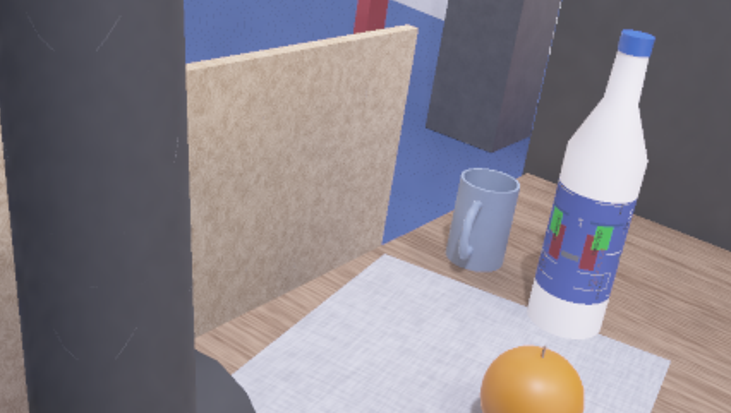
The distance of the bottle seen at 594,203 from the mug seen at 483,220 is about 164 millimetres.
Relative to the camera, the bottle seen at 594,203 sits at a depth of 844 millimetres.
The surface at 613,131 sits 827 millimetres from the camera.
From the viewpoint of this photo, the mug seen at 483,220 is 982 millimetres away.
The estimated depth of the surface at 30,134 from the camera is 372 millimetres.
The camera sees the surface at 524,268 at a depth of 1031 millimetres.
